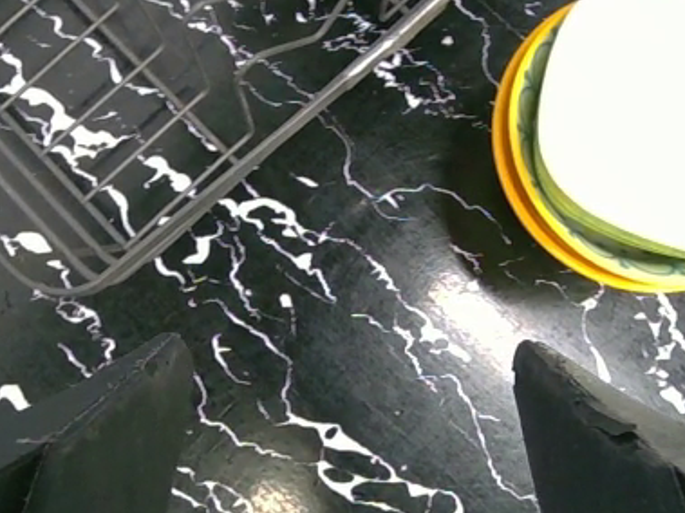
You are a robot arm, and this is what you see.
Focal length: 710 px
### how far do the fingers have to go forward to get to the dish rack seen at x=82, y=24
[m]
0.240 metres

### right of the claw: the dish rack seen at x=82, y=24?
No

